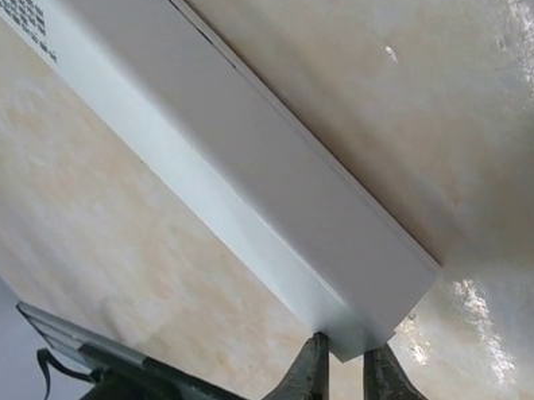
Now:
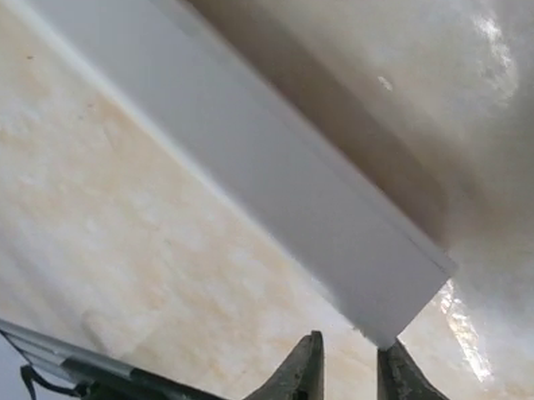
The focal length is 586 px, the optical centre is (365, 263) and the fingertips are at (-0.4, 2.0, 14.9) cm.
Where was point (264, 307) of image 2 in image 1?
[268, 301]
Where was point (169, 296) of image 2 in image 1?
[176, 286]
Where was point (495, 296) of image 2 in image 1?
[511, 300]
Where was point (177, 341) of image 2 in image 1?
[186, 332]
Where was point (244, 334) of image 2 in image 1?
[250, 328]
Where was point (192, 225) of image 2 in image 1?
[194, 212]
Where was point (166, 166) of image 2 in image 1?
[166, 148]
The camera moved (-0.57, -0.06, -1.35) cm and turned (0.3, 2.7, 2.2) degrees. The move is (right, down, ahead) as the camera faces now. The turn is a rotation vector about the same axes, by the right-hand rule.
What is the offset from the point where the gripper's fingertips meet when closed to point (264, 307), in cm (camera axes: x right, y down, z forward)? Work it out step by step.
Match in image 1: (268, 301)
Lens distortion: small
Without the rotation = (268, 301) rotated by (-0.3, -2.7, -2.2) degrees = (241, 309)
Shift in x = 241 - 264 = -23 px
Pixels from centre = 241 - 365 = -124 px
Depth = (focal length * move right - pixels from centre * move ahead) / shift = (586 * (-0.57) - (-124) * (-1.35)) / (-23) = (-334.02 - 167.4) / (-23) = -501.42 / (-23) = 21.8 cm
Right of the camera = (x - centre x) * depth / focal length = (264 - 365) * 21.8 / 586 = -3.8 cm
Down from the camera = (y - centre y) * depth / focal length = (307 - 263) * 21.8 / 586 = 1.6 cm
From the fingertips = (right, down, depth) - fingertips = (-3.8, 1.6, 21.8) - (-0.4, 2.0, 14.9) = (-3.4, -0.4, 6.9) cm
Between the fingers? no
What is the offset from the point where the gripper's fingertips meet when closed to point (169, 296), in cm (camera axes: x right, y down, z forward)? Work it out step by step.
Match in image 1: (176, 286)
Lens distortion: small
Without the rotation = (176, 286) rotated by (-0.3, -2.7, -2.2) degrees = (146, 297)
Shift in x = 146 - 169 = -23 px
Pixels from centre = 146 - 365 = -219 px
Depth = (focal length * move right - pixels from centre * move ahead) / shift = (586 * (-0.57) - (-219) * (-1.35)) / (-23) = (-334.02 - 295.65) / (-23) = -629.67 / (-23) = 27.4 cm
Right of the camera = (x - centre x) * depth / focal length = (169 - 365) * 27.4 / 586 = -9.2 cm
Down from the camera = (y - centre y) * depth / focal length = (296 - 263) * 27.4 / 586 = 1.5 cm
From the fingertips = (right, down, depth) - fingertips = (-9.2, 1.5, 27.4) - (-0.4, 2.0, 14.9) = (-8.8, -0.5, 12.5) cm
Between the fingers? no
